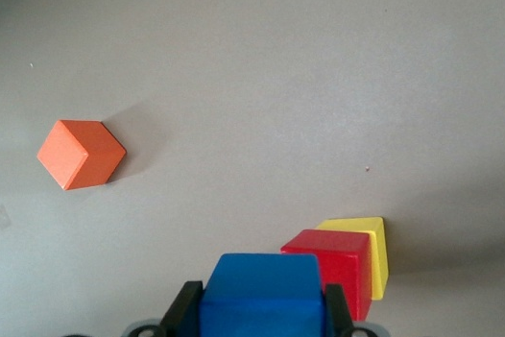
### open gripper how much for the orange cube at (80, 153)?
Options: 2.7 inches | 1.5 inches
2.7 inches

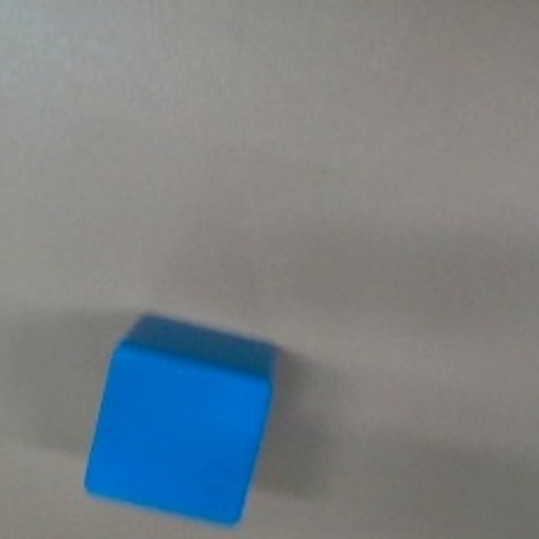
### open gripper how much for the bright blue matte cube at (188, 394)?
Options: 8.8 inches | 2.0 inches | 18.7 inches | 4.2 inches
2.0 inches

